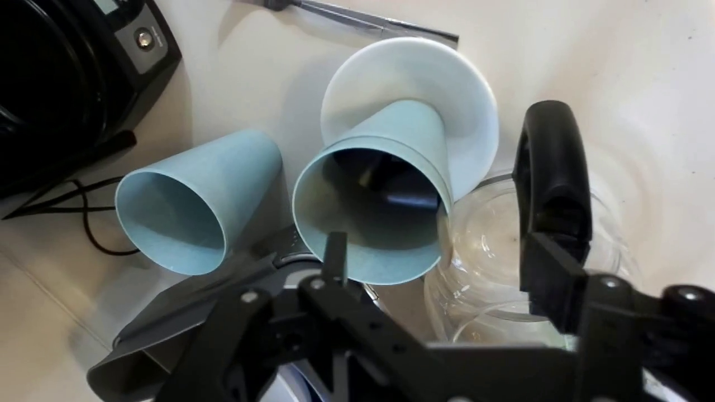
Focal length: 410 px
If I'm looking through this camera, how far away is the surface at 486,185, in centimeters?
34.2

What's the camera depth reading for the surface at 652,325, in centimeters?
11.2

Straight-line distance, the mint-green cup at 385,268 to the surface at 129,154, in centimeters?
33.8

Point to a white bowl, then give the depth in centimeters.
469,122, 30.9 cm

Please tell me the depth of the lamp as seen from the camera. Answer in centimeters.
no lamp visible

